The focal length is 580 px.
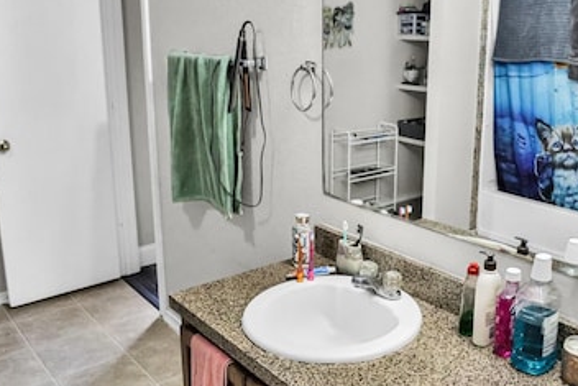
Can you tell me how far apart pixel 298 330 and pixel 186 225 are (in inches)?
53.3

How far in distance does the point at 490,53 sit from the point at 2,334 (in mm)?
2893

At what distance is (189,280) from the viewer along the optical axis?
2.98 meters

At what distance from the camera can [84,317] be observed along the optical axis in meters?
3.40

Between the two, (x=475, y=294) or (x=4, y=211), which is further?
(x=4, y=211)

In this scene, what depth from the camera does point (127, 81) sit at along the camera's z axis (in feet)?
11.9

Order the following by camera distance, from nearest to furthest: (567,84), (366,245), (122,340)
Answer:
(567,84), (366,245), (122,340)

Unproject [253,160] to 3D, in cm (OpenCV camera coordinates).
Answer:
(-13, -13, 232)

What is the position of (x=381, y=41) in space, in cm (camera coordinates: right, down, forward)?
(28, -45, 169)

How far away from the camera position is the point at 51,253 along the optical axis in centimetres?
351

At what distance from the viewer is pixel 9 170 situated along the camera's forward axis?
10.8 feet

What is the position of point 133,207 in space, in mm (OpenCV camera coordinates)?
(-941, 85, 3806)

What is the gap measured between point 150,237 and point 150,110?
131 centimetres

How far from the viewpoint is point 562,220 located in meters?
1.29

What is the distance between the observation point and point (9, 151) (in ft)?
10.7

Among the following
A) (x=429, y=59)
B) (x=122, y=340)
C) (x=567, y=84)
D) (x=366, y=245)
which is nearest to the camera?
(x=567, y=84)

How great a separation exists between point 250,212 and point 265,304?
0.81 m

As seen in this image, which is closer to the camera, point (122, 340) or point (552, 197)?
point (552, 197)

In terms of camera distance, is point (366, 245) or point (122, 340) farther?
point (122, 340)

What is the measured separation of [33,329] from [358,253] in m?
2.22

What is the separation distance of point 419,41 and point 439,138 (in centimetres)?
27

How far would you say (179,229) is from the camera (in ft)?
9.72

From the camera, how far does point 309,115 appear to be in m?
1.99
